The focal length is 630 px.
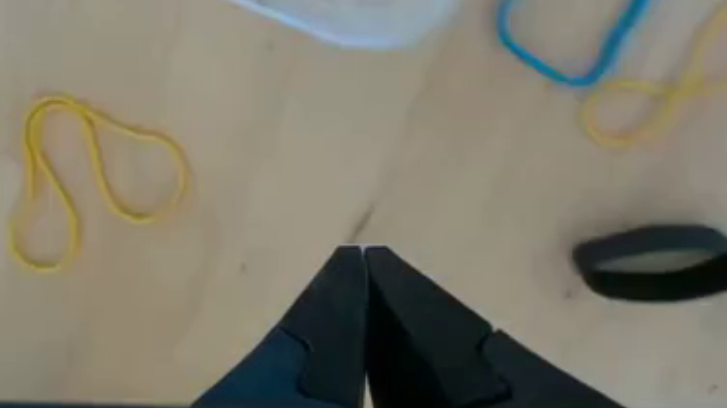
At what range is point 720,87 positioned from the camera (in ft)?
0.78

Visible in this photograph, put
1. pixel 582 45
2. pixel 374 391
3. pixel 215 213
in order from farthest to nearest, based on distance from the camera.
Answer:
pixel 215 213
pixel 582 45
pixel 374 391

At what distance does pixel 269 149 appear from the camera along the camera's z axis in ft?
0.83

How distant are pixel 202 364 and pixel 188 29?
14.9cm

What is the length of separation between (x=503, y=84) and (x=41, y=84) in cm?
19.0

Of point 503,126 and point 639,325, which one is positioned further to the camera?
point 639,325

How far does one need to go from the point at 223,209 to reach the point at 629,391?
183mm

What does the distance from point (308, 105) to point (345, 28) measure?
3.3 centimetres

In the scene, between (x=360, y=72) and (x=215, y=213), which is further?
(x=215, y=213)

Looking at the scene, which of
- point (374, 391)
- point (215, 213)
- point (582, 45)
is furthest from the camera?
point (215, 213)

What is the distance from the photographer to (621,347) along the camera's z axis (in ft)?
0.89

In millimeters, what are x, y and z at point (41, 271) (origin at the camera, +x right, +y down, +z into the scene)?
(-149, 32, 275)

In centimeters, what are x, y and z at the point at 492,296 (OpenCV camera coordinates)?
(5.1, 3.7, 26.7)

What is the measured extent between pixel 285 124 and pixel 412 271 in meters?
0.16

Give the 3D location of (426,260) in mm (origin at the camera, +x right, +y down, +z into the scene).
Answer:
(25, 23, 264)

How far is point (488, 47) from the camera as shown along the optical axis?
238 millimetres

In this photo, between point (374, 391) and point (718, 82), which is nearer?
point (374, 391)

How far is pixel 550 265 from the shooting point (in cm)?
26.2

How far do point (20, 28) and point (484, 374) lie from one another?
25.3cm

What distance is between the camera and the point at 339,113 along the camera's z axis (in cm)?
24.8

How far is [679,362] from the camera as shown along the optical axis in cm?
27.1

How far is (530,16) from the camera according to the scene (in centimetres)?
23.4

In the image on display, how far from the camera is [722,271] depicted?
24.0 cm
